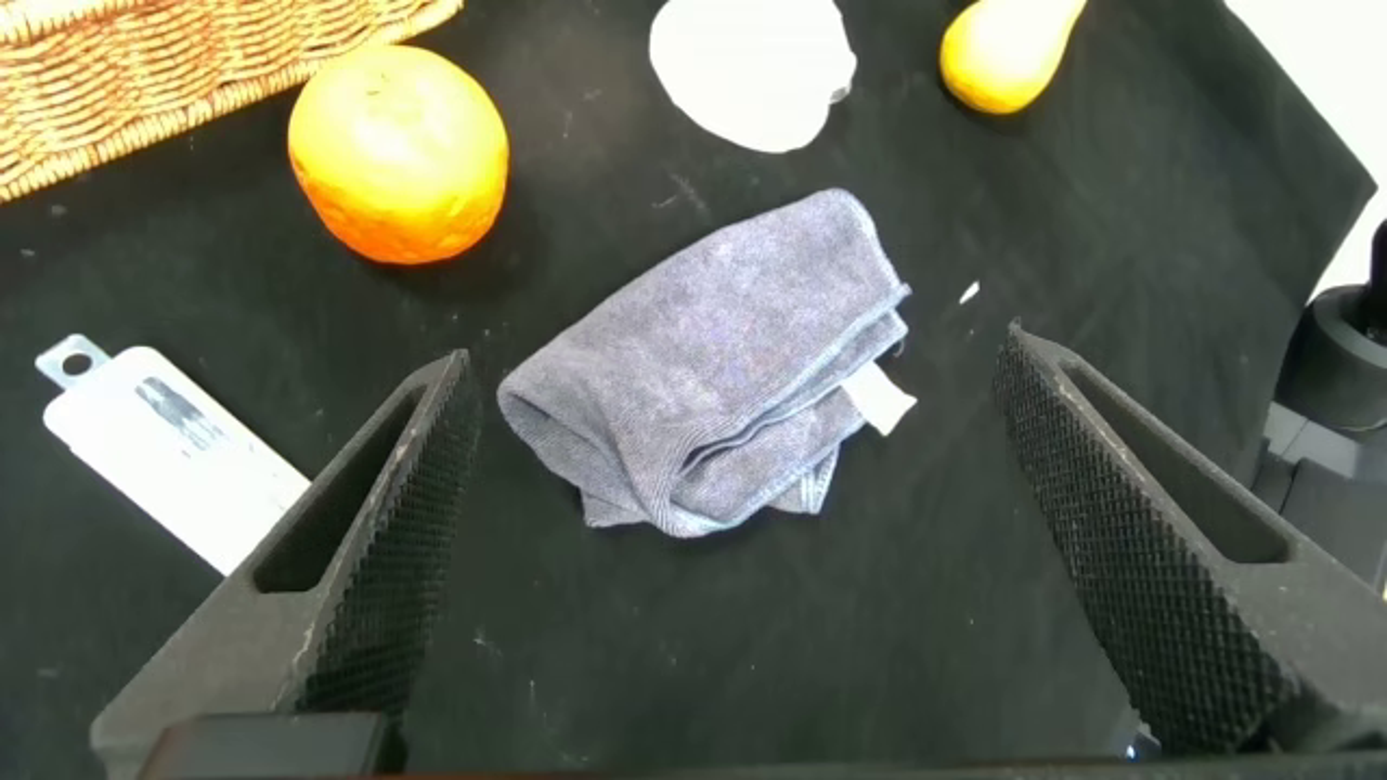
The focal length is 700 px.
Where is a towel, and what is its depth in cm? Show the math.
Location: (716, 371)
Edge pixels: (653, 267), (816, 510)
Size in the image = sqrt((816 - 653)^2 + (510 - 267)^2) = 293 px
True size: about 12.0 cm
Distance = focal length * true size / size in the image = 700 * 12.0 / 293 = 28.7 cm
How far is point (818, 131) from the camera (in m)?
0.374
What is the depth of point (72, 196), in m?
0.238
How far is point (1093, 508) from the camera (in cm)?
9.4
